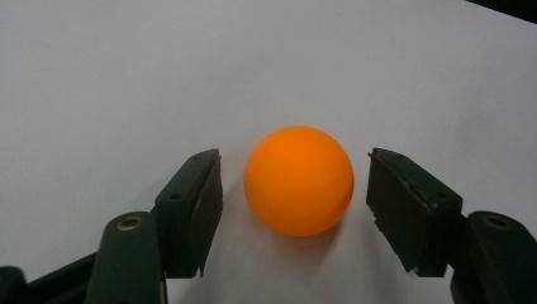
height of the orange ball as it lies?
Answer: The orange ball stands 1.5 inches high.
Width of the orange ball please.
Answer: From the image, the width of the orange ball is estimated at 1.4 inches.
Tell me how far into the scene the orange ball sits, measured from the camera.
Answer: The depth at the orange ball is 3.3 inches.
